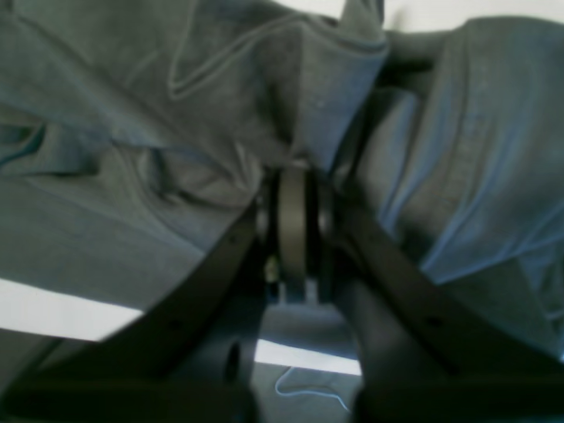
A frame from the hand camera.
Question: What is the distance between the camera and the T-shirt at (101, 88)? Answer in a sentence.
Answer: From the viewpoint of this photo, the T-shirt at (101, 88) is 12.5 centimetres away.

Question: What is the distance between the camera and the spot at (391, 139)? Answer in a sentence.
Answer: The distance from the camera to the spot at (391, 139) is 11.5 centimetres.

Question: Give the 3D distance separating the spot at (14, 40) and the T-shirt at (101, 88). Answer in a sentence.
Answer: The estimated distance from the T-shirt at (101, 88) to the spot at (14, 40) is 3.8 centimetres.

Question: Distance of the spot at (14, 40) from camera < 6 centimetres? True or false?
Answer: false

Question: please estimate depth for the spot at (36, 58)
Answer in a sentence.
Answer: From the viewpoint of this photo, the spot at (36, 58) is 12.7 centimetres away.

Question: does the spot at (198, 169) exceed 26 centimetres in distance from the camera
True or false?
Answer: false

